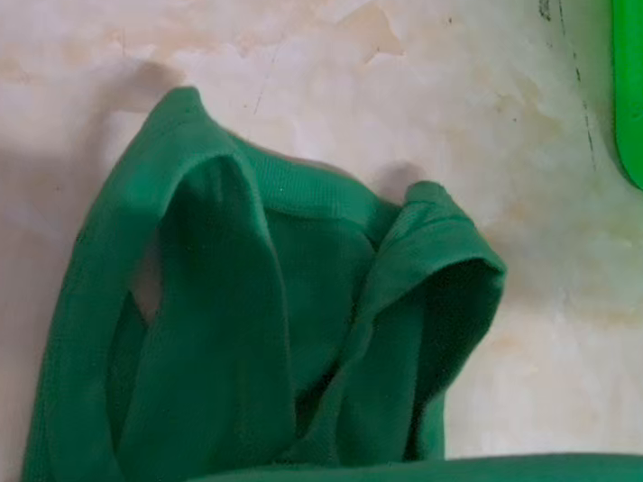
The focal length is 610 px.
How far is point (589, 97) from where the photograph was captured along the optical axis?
0.44 m

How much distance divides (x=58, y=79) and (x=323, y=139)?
0.13 m

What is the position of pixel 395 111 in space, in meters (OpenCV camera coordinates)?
(0.034, -0.061, 0.336)

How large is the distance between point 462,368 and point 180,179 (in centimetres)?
15.7

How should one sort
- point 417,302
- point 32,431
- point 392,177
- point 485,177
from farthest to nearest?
point 485,177, point 392,177, point 417,302, point 32,431

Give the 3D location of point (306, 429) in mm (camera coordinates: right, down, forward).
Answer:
(-7, 74, 255)

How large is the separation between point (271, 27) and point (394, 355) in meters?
0.15

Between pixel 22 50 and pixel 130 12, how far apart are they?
51 millimetres

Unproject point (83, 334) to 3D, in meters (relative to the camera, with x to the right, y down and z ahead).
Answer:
(-0.086, 0.031, 0.205)

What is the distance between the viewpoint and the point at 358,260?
286 mm

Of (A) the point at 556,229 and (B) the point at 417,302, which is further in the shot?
(A) the point at 556,229

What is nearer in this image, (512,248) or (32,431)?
(32,431)

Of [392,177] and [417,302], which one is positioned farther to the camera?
[392,177]

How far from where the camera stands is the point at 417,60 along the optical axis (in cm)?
35.4

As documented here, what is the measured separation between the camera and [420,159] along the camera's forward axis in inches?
13.39

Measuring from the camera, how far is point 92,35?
0.800 feet

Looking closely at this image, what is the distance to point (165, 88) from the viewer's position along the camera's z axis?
259 millimetres

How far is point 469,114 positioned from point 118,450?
0.26 m

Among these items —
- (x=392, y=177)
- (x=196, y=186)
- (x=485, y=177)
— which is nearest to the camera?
(x=196, y=186)

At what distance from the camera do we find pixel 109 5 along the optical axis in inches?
9.89

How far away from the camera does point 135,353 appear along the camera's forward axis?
0.727 feet

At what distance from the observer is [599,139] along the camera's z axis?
0.43 metres

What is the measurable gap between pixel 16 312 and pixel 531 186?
11.64 inches
